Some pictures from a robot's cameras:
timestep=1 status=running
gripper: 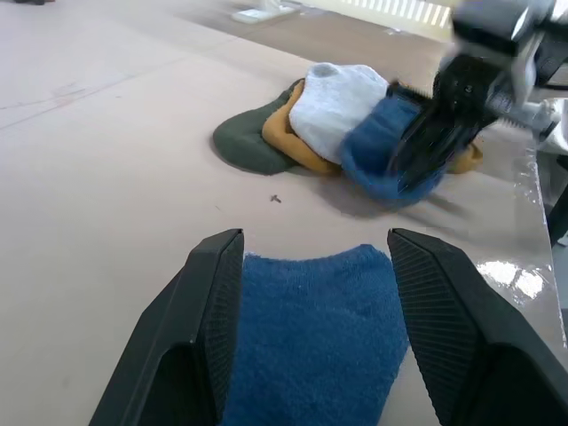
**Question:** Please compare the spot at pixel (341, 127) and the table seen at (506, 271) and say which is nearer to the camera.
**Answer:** table seen at (506, 271)

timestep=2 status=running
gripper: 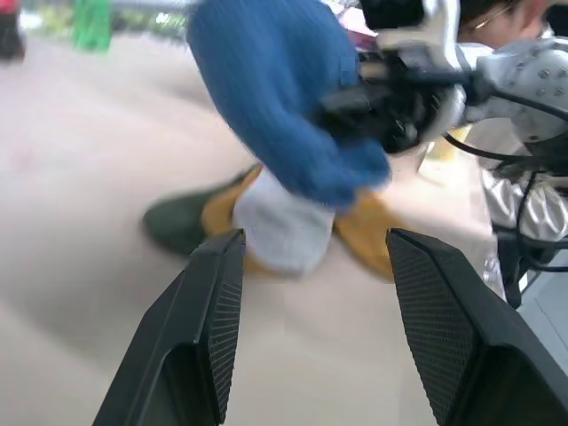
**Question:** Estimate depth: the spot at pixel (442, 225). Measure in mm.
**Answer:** 353

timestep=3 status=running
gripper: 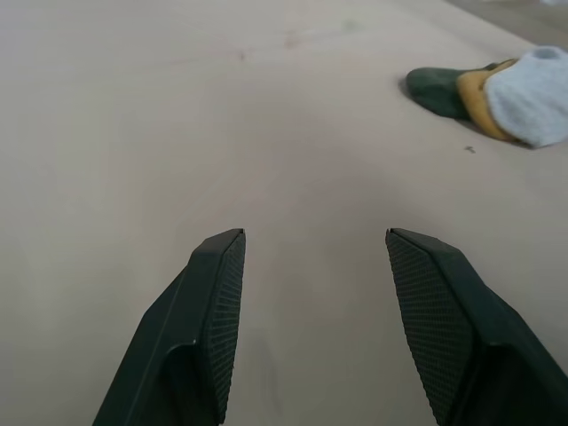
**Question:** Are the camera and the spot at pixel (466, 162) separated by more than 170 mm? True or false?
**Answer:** True.

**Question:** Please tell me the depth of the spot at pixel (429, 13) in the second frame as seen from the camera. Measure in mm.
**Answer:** 195

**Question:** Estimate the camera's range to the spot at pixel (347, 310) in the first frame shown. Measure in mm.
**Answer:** 160

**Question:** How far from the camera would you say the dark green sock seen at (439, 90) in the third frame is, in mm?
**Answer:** 295

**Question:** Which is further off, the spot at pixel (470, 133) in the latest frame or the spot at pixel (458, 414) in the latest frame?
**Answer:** spot at pixel (470, 133) in the latest frame

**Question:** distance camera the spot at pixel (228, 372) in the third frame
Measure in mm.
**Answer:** 74

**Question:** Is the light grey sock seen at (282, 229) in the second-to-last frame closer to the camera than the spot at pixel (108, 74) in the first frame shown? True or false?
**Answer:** True.

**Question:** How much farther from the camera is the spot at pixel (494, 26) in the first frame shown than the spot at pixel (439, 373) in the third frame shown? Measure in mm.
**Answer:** 116

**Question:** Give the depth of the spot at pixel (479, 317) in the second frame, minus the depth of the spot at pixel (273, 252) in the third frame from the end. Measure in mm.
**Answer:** -130

